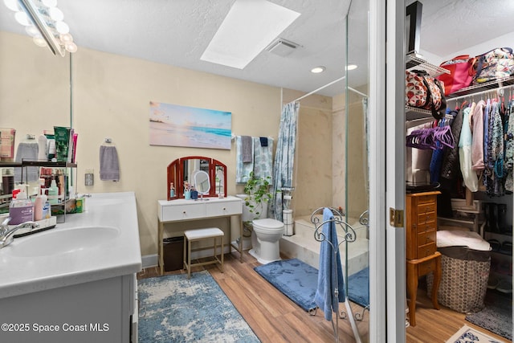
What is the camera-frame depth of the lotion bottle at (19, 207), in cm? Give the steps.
Opposite edges: (19, 190), (18, 224)
Actual span across the line of sight ≈ 15.6 cm
Span in the image = √((19 − 18)² + (224 − 190)²) = 34 px
Focal length ≈ 230 px
Distance from the camera = focal length × actual span ÷ span in the image = 230 × 15.6 ÷ 34 = 105.5 cm
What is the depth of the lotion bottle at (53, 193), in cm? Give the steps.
Opposite edges: (53, 179), (53, 204)
Actual span across the line of sight ≈ 14.6 cm
Span in the image = 204 − 179 = 25 px
Distance from the camera = focal length × actual span ÷ span in the image = 230 × 14.6 ÷ 25 = 134.3 cm
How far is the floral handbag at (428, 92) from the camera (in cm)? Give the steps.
Opposite edges: (406, 70), (441, 118)
Actual span across the line of sight ≈ 40.3 cm
Span in the image = √((441 − 406)² + (118 − 70)²) = 59 px
Distance from the camera = focal length × actual span ÷ span in the image = 230 × 40.3 ÷ 59 = 157.1 cm
